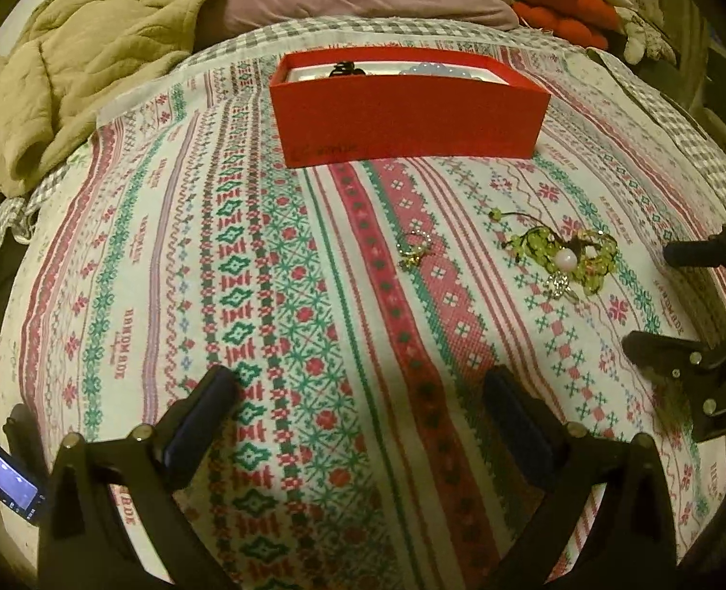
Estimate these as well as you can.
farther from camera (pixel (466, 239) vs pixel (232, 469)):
pixel (466, 239)
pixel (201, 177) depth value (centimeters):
16.4
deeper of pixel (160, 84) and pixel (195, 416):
pixel (160, 84)
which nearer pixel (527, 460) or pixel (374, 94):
pixel (527, 460)
